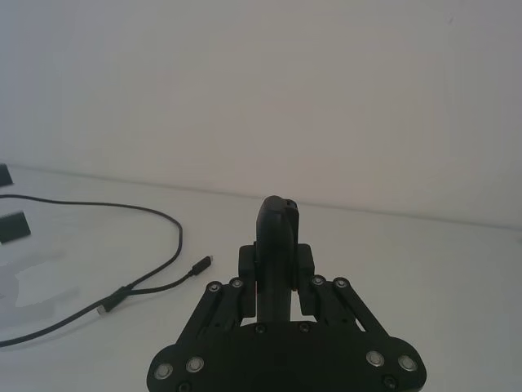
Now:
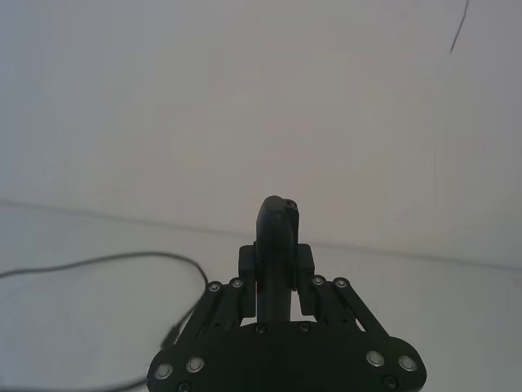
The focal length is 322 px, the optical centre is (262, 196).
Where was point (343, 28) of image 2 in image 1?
out of view
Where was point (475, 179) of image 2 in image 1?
[482, 134]
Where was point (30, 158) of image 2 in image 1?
[20, 115]
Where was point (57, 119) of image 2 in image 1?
[45, 72]
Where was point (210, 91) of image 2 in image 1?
[205, 39]
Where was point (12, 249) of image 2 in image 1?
[5, 206]
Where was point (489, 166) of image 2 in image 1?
[498, 120]
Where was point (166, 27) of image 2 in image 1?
out of view
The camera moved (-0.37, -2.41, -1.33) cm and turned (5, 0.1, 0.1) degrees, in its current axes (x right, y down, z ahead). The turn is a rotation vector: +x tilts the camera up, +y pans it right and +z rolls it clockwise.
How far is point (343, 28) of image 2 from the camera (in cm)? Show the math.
Match in image 1: out of view, so can't triangulate
Depth by eye: about 43.4 cm
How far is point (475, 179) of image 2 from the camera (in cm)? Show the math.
Match in image 1: (482, 134)
Lens distortion: small
With the camera's turn undone = (482, 134) rotated by (-5, -0.1, -0.1) degrees = (478, 162)
Shift in y = 162 - 179 = -17 px
Pixels from centre = 162 - 196 = -34 px
Depth = (focal length * move down - pixels from centre * move ahead) / shift = (322 * (-2.41) - (-34) * (-1.33)) / (-17) = (-776.02 - 45.22) / (-17) = -821.24 / (-17) = 48.3 cm
